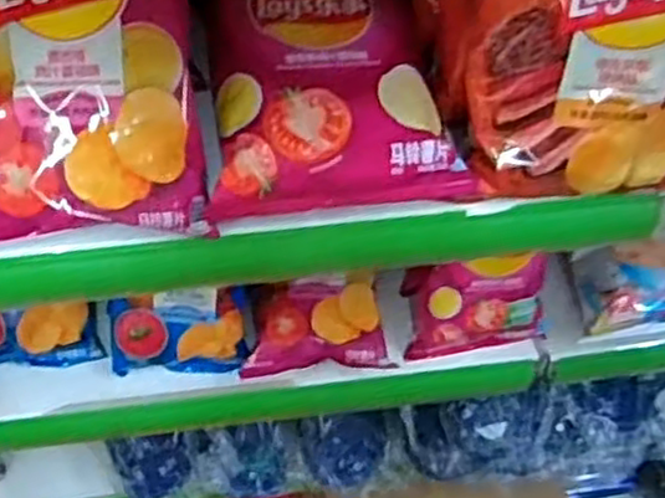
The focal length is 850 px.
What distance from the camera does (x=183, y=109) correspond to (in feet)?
1.67

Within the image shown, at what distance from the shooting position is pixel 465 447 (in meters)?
0.95

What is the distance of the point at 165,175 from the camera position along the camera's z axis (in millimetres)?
507

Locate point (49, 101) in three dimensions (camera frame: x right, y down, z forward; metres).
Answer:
(-0.163, -0.085, 0.483)

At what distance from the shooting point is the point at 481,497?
1.20 m

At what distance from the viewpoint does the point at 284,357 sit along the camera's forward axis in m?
0.75

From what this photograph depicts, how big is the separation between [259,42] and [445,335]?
351mm

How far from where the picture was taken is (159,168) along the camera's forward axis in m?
0.51

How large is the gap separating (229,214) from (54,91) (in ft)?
0.41

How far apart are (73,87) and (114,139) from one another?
3.7cm

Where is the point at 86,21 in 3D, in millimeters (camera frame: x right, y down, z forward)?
(-141, -128, 483)

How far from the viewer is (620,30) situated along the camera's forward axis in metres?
0.51

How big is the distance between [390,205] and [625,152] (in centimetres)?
14.5

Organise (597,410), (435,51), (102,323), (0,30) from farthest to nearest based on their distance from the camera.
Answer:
(597,410) → (102,323) → (435,51) → (0,30)

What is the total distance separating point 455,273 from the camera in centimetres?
76.7

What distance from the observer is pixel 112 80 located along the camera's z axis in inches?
19.16

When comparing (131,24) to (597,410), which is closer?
(131,24)

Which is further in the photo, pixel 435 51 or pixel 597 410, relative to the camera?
pixel 597 410

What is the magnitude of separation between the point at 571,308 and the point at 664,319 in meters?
0.08

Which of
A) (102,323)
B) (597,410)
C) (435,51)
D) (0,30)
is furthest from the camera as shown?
(597,410)

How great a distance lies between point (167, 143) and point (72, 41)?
7.7cm

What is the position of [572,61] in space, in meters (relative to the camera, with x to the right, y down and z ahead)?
(0.136, -0.107, 0.523)

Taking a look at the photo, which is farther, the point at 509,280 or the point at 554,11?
the point at 509,280
